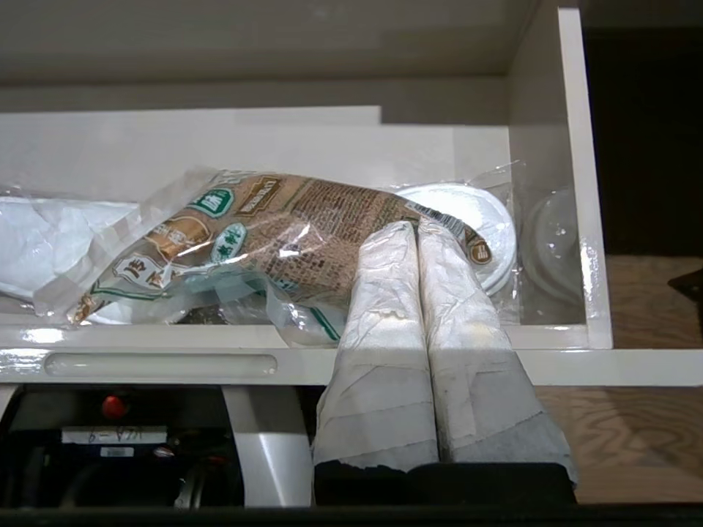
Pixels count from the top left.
- Along the viewing direction, how far away is the spot at 679,91?
- 90.0cm
- Quick sanity check: the spot at 313,159 more than 60cm out from the camera?
- no
- Please identify which of the spot at 645,456 and the spot at 492,127 is nearest the camera.
- the spot at 492,127
